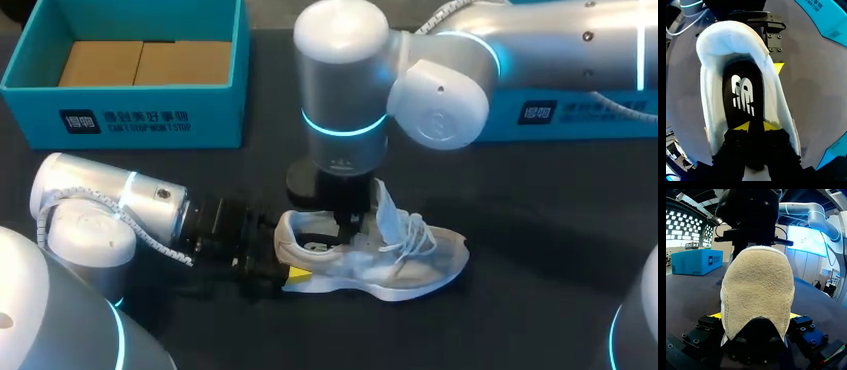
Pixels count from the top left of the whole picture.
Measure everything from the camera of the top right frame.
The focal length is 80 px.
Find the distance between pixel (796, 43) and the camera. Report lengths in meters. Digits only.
0.145
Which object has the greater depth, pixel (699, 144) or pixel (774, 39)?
pixel (699, 144)
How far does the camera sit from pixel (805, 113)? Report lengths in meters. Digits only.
0.149
